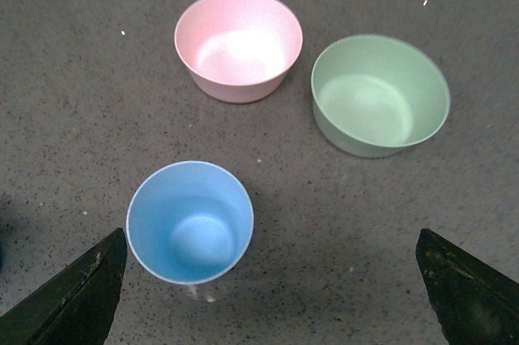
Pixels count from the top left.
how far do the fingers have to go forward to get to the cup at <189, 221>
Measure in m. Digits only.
0.150

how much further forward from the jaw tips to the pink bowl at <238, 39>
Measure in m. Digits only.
0.318

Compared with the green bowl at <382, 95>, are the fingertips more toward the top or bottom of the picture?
bottom

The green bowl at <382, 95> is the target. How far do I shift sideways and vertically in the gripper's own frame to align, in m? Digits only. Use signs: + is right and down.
(0.136, 0.050)

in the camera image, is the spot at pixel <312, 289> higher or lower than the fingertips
lower

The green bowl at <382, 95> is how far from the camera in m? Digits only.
0.349

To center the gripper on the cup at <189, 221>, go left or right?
left

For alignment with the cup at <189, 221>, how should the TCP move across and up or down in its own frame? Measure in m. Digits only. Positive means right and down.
(-0.047, 0.120)

